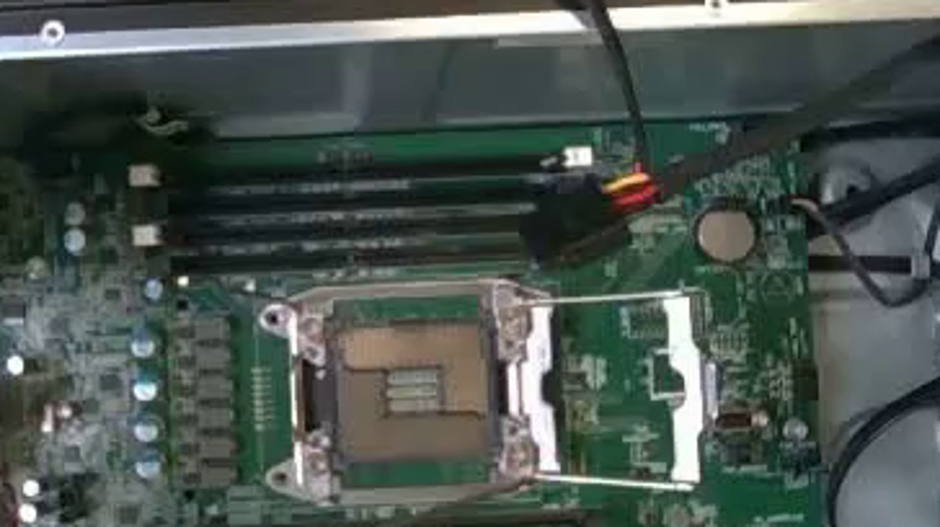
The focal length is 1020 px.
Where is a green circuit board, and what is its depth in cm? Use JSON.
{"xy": [156, 399], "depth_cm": 35.8}
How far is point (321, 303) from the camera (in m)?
0.361
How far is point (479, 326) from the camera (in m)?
0.359
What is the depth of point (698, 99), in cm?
31.3
